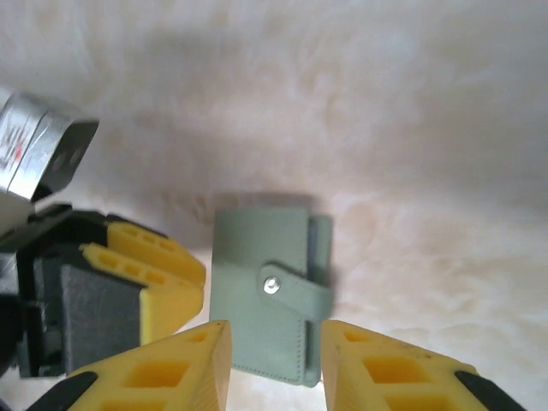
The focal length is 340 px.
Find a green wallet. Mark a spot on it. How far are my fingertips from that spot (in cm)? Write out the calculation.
Where the fingertips would meet: pixel (276, 336), depth ~ 9.3 cm
Green wallet: pixel (271, 290), depth ~ 20.4 cm
Ahead = object depth - fingertip depth = 20.4 - 9.3 = 11.1 cm
Right of the fingertips ~ -0.3 cm
Down from the fingertips ~ 1.4 cm
Straight-line distance = sqrt(ahead**2 + right**2 + down**2) = sqrt(11.1**2 + (-0.3)**2 + 1.4**2) = 11.2 cm
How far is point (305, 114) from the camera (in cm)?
22.1
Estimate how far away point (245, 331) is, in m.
0.215
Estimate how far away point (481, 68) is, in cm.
17.5
